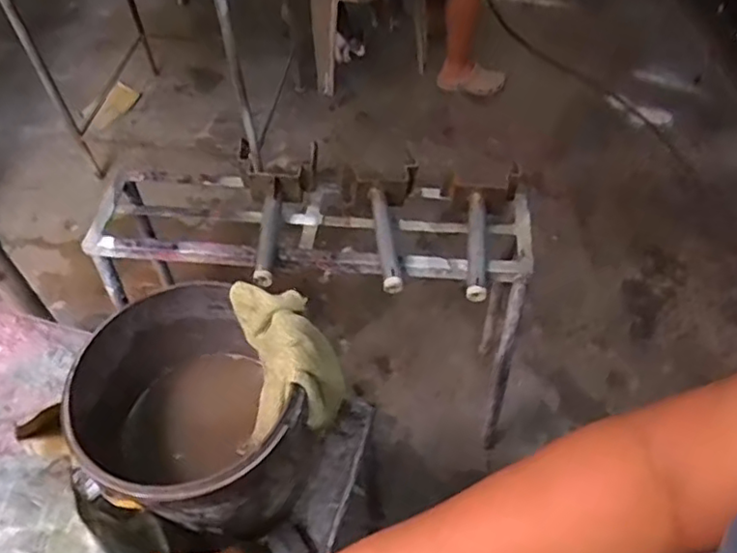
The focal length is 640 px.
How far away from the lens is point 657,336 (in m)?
1.719

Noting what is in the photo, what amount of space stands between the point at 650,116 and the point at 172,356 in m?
1.942

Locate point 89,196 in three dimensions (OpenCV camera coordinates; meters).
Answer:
(-0.912, -0.260, 2.081)

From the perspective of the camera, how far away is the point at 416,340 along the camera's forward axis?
1.793m

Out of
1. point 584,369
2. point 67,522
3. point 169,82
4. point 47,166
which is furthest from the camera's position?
point 169,82

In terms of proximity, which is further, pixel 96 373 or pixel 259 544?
pixel 259 544

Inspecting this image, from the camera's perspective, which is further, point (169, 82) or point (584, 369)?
point (169, 82)

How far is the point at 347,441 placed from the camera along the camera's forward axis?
32.18 inches

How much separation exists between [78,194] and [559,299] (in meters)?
1.558

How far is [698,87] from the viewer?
233.5 centimetres

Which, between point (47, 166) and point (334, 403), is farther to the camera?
point (47, 166)

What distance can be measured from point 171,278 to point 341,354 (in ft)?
1.697

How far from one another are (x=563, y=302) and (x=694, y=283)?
14.13 inches

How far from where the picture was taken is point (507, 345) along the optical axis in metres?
1.238

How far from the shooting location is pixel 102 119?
2.330 metres

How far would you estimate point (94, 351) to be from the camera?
65.5cm

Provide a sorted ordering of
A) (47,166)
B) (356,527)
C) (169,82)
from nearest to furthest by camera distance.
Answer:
(356,527)
(47,166)
(169,82)

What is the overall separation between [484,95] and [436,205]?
1279 millimetres

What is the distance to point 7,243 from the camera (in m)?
2.046

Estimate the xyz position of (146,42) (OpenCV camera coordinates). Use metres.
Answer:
(-0.829, -0.874, 2.378)

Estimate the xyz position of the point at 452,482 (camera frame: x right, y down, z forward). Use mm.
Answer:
(189, 464, 1435)

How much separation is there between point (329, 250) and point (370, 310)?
2.283 feet

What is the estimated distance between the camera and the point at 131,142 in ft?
7.116
